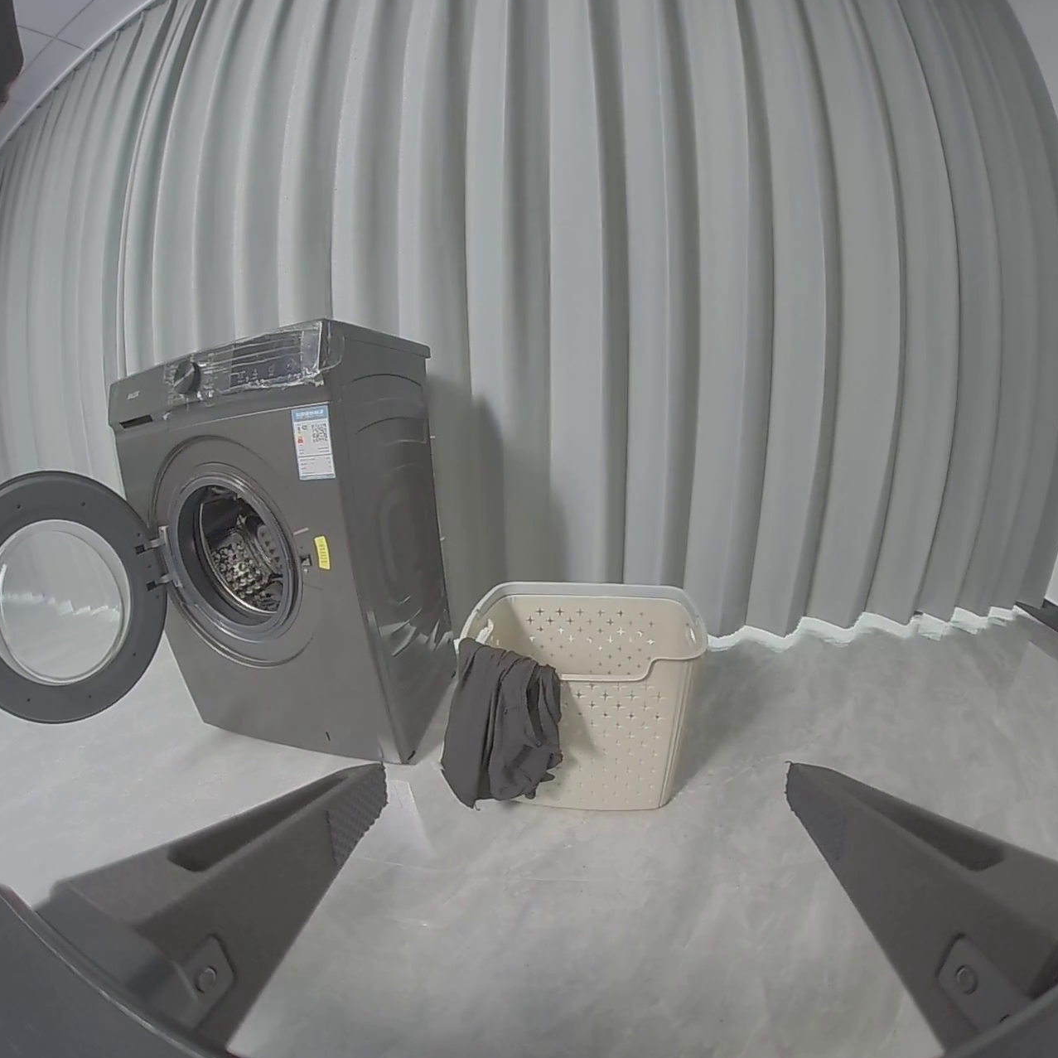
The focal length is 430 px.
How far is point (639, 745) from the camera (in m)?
0.66
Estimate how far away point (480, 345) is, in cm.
105.0
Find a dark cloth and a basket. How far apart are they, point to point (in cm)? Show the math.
Dark cloth: at (501, 740), depth ≈ 60.7 cm
Basket: at (622, 647), depth ≈ 86.0 cm
Gap across the image ≈ 22.2 cm
Depth gap = 86.0 − 60.7 = 25.3 cm
Straight-line distance = √(gap across the image² + depth gap²) = √(22.2² + 25.3²) = 33.7 cm
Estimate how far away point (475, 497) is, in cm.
119.7
